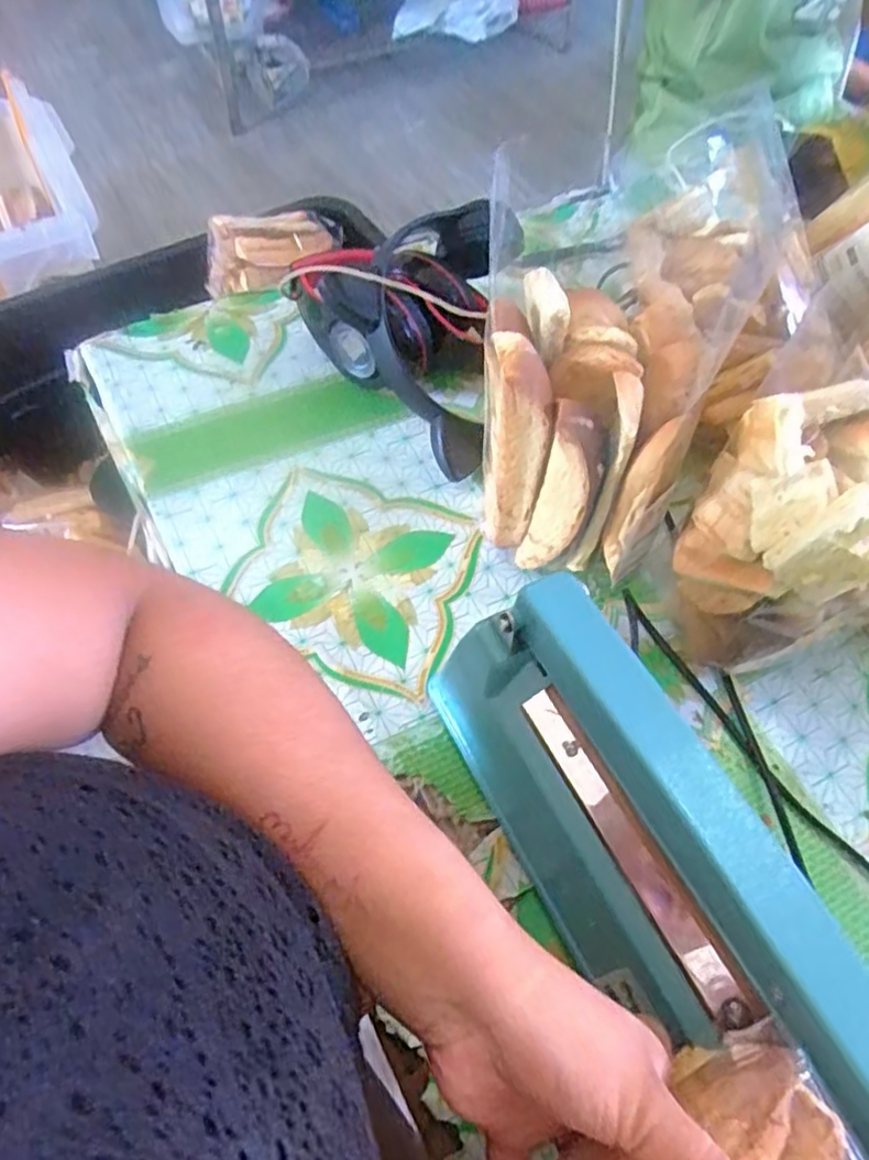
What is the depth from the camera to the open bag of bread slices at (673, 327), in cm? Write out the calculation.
Edge pixels: (763, 95), (518, 566)
Real span parallel to the image plane ~ 35.4 cm
Span in pixels = sqrt((763 - 518)**2 + (566 - 95)**2) = 531 px
Focal length ~ 720 px
Depth = focal length * real span / span in pixels = 720 * 35.4 / 531 = 48.0 cm
